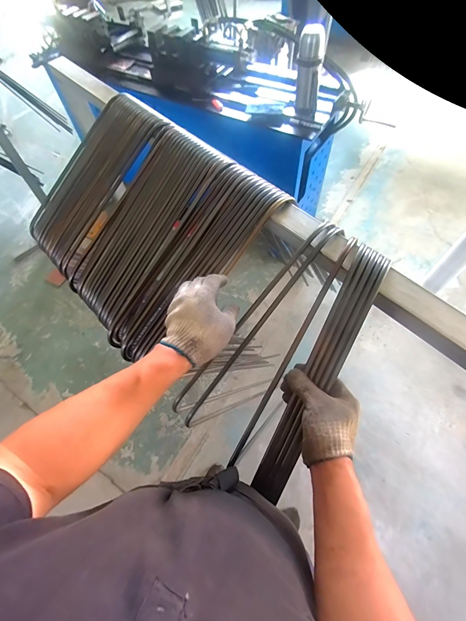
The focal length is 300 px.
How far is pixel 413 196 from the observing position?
2152 mm

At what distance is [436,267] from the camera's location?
64.38 inches

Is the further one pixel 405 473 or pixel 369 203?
pixel 369 203

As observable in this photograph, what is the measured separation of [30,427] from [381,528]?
150.7cm

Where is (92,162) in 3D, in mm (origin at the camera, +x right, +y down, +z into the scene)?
(-345, -363, 728)

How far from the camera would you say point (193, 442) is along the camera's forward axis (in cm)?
144.6

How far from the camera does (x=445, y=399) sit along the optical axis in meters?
1.533

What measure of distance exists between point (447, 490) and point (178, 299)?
1685mm

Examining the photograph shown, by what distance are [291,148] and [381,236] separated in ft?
3.470

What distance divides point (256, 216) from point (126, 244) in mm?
302

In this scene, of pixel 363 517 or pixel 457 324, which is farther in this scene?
pixel 457 324

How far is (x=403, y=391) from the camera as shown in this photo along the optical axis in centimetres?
157.9

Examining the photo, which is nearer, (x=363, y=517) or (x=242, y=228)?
(x=363, y=517)

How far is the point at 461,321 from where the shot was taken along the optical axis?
0.410 meters

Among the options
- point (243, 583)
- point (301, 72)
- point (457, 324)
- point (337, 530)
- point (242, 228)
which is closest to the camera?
point (243, 583)

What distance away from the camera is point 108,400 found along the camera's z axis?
1.199 feet

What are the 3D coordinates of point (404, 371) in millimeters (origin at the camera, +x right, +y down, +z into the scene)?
(936, 336, 1620)

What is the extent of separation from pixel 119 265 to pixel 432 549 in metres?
1.669

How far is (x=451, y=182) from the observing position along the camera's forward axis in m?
2.157

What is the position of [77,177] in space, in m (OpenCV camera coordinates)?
(-0.389, -0.333, 0.743)

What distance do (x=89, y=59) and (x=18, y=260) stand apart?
1.297 m

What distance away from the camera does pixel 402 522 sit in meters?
1.265

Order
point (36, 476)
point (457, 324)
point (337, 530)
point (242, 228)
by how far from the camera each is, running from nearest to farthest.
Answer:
point (36, 476)
point (337, 530)
point (457, 324)
point (242, 228)
